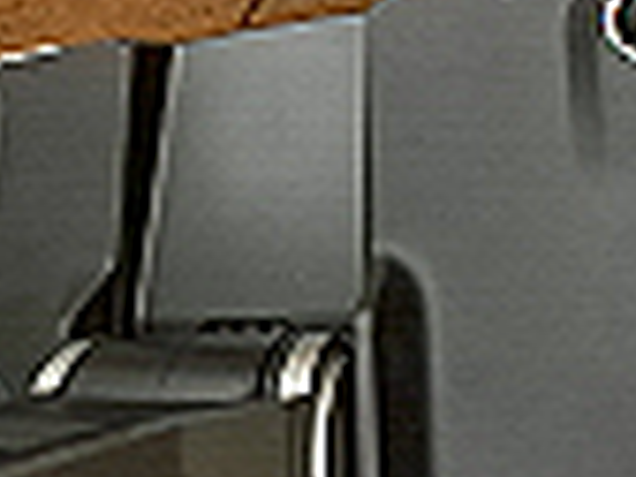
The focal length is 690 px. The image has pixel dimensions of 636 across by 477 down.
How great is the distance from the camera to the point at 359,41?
50.3 centimetres

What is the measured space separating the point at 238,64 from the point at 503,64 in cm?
21.4

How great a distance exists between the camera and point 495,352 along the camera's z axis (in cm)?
39.1

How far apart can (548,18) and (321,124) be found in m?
0.169

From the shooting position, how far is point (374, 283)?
41.8 cm

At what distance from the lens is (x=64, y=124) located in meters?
0.536

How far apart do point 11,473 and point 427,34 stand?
0.359m

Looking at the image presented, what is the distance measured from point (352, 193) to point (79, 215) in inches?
8.14

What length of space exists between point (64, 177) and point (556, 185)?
14.09 inches

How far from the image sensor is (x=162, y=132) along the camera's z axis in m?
0.542

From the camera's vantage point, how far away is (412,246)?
0.416m

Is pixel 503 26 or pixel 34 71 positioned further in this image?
pixel 34 71

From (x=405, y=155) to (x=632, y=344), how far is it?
173mm

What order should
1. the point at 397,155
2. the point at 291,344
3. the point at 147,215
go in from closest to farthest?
the point at 291,344 < the point at 397,155 < the point at 147,215

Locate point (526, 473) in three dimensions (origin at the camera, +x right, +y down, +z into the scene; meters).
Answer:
(0.116, 0.131, 0.375)

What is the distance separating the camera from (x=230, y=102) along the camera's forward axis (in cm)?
53.1

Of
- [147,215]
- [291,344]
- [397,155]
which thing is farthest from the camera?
[147,215]

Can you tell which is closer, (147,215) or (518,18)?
(518,18)

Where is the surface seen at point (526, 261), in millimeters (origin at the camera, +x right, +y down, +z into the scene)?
(122, 13, 396)

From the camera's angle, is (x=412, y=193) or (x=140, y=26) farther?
(x=140, y=26)

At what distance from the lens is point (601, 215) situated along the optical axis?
0.388m

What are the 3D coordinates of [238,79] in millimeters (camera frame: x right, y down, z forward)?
(-61, -124, 534)

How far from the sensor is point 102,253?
504 millimetres
